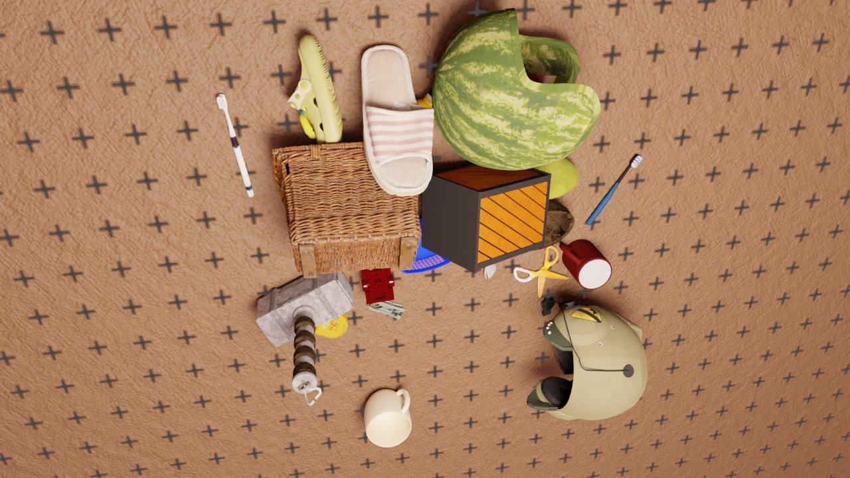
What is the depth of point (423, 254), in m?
1.130
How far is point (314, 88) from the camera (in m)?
0.955
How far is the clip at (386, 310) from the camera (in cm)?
124.2
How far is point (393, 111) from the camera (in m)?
0.945
